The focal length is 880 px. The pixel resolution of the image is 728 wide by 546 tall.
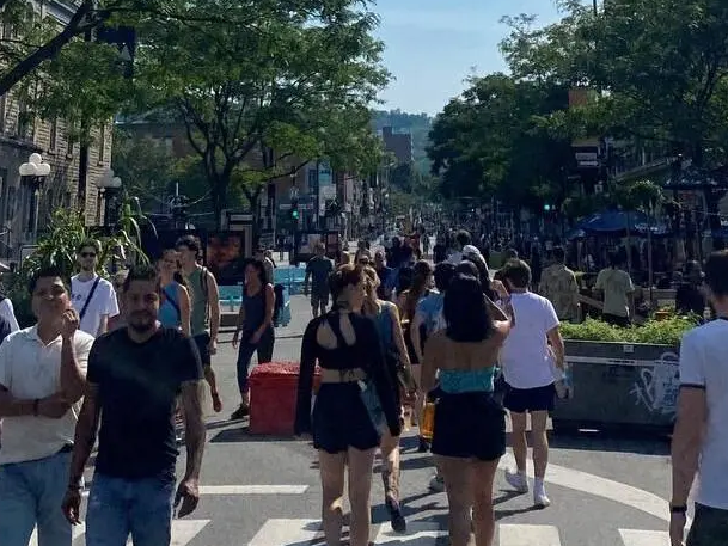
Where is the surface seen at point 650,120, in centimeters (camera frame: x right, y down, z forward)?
(736, -394, 2278)

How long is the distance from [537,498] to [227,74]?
40.0ft

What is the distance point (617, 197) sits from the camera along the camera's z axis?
2462 cm

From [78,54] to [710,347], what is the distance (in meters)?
16.0

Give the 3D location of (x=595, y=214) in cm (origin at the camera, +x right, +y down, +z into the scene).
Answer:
(735, -187, 2814)

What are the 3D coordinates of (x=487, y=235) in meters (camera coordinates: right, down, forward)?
(10.69, -3.24, 76.99)

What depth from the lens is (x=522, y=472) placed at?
8044 mm

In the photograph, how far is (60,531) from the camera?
14.0ft

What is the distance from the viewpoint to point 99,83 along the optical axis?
1730 cm

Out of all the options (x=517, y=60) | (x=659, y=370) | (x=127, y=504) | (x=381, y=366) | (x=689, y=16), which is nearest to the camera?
(x=127, y=504)

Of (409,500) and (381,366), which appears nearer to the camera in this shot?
(381,366)

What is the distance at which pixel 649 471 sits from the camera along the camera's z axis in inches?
354

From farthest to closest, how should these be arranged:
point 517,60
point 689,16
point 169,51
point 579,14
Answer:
point 517,60
point 579,14
point 689,16
point 169,51

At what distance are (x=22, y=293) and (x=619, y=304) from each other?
10.6 m

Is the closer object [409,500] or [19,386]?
[19,386]

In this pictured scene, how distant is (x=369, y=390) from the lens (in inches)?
213

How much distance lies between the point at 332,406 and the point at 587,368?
5.82 m

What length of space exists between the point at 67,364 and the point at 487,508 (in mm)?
2626

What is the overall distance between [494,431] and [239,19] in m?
12.9

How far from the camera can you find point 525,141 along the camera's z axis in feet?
132

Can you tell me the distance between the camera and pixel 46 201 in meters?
40.3

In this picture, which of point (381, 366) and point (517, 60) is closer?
point (381, 366)

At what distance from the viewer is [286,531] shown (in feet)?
22.5
